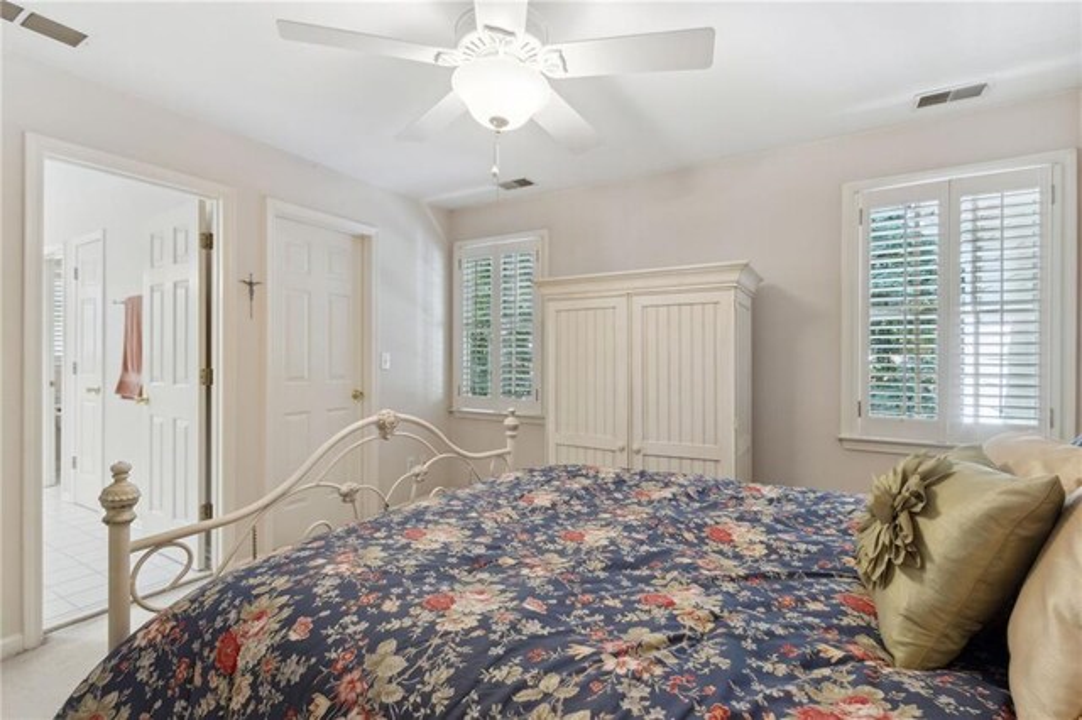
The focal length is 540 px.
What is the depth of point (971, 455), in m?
1.277
